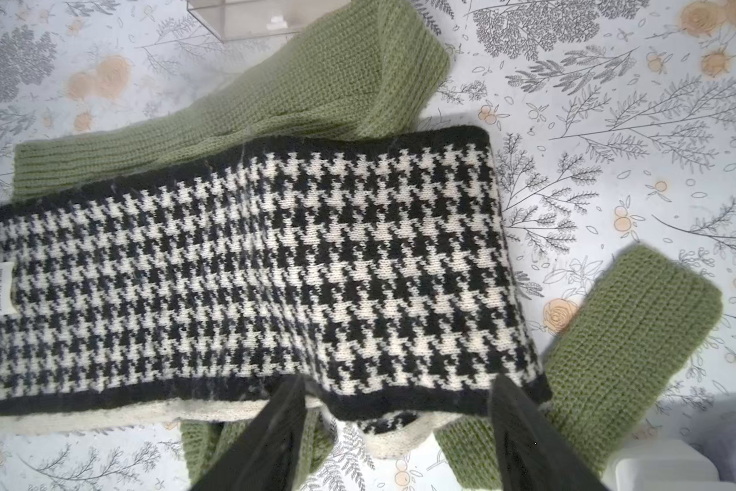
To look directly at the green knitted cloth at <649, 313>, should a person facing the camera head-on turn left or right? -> Left
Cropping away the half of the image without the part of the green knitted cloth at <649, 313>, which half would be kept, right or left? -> Right
